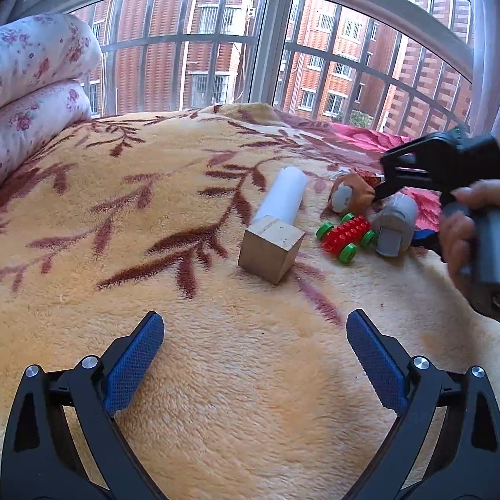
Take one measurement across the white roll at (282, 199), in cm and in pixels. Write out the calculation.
True size ≈ 3.4 cm
Edges: (268, 191), (298, 208)
Apparent size = √((298 − 268)² + (208 − 191)²) = 34 px
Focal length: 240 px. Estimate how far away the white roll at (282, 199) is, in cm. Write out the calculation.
Distance from the camera = focal length × true size / apparent size = 240 × 3.4 / 34 = 24.0 cm
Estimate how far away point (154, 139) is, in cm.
34.0
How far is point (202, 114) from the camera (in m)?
0.462
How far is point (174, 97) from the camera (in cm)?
57.6
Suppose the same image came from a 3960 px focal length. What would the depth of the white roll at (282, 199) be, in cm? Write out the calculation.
Distance from the camera = focal length × true size / apparent size = 3960 × 3.4 / 34 = 396.0 cm
